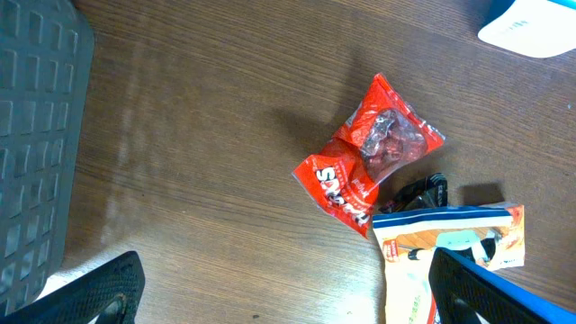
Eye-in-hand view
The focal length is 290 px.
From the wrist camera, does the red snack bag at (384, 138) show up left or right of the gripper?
right
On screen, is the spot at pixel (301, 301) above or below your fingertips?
below
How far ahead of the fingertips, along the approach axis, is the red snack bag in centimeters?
about 21.7 centimetres
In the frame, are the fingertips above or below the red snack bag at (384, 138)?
below
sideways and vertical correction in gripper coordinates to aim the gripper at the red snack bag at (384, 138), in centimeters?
right 10.1 centimetres and down 4.0 centimetres
